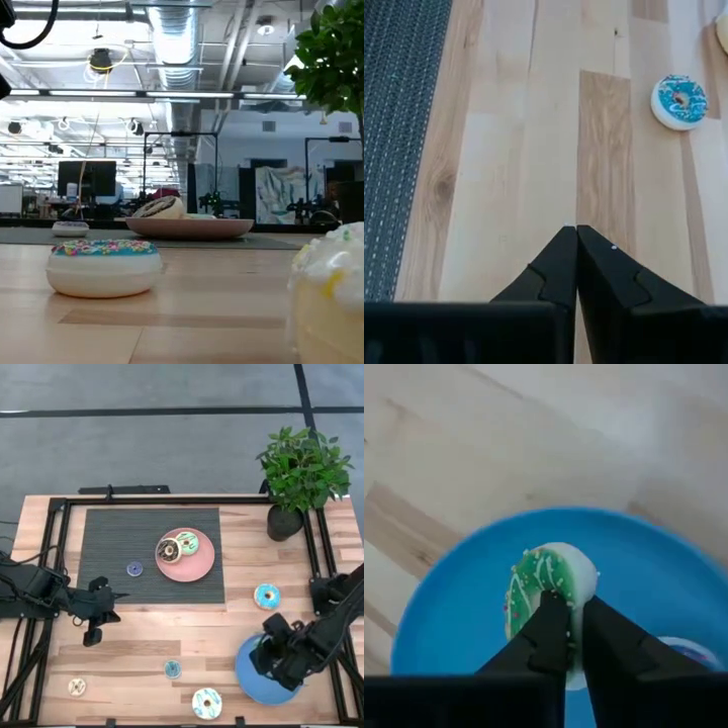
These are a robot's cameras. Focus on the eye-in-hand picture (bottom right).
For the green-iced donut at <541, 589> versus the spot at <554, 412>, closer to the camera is the green-iced donut at <541, 589>.
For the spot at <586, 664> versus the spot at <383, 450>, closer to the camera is the spot at <586, 664>.
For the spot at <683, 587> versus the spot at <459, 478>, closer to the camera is the spot at <683, 587>.
